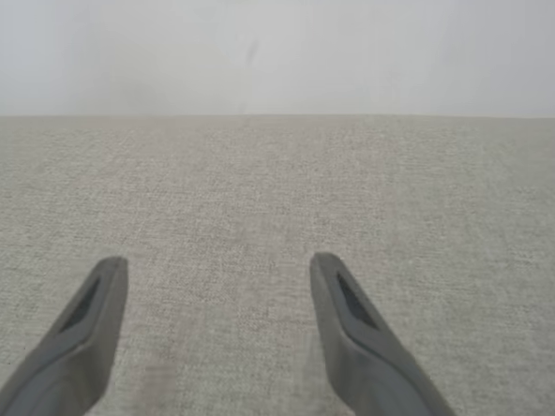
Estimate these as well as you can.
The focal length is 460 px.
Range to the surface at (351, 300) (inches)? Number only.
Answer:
3.7
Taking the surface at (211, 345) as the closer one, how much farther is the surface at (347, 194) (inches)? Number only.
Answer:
2.7
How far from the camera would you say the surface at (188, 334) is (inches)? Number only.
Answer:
5.6
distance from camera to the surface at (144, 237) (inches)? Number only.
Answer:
7.2
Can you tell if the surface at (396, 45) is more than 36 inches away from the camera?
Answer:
no
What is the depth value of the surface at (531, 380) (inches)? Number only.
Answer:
5.1
